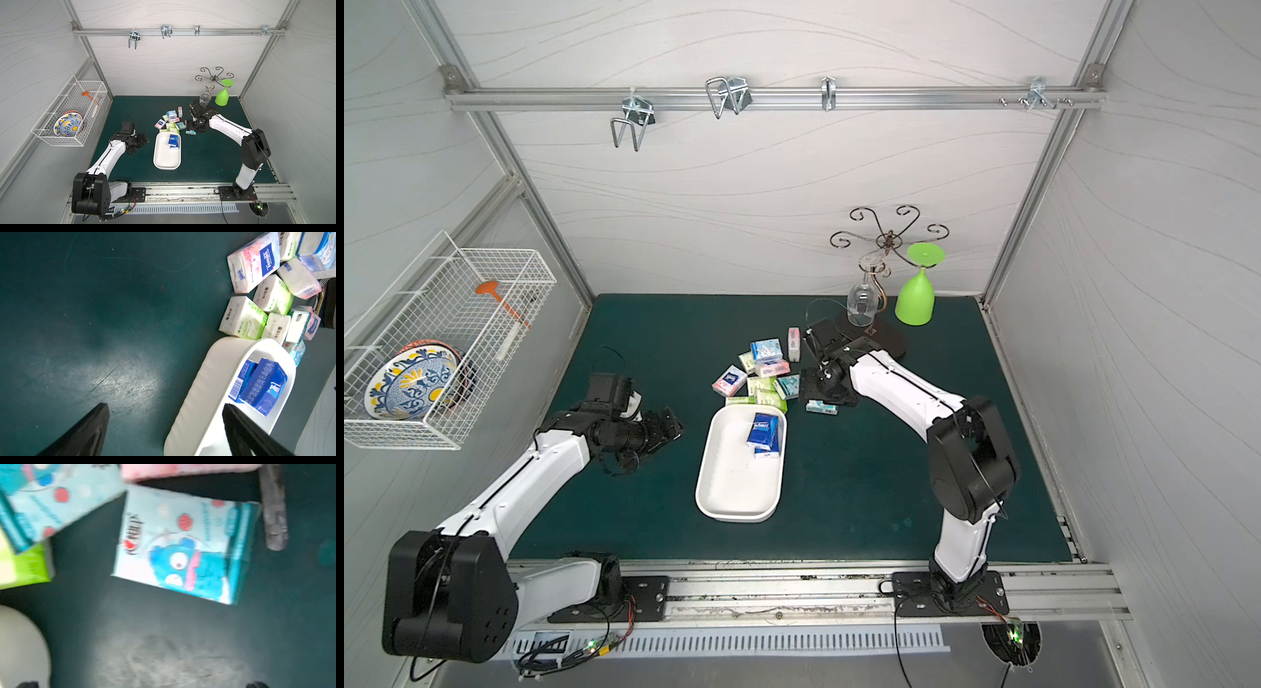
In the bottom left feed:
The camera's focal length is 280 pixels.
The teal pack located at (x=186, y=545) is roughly 2.7 inches across.
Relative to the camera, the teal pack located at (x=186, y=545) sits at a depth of 6.1 inches.
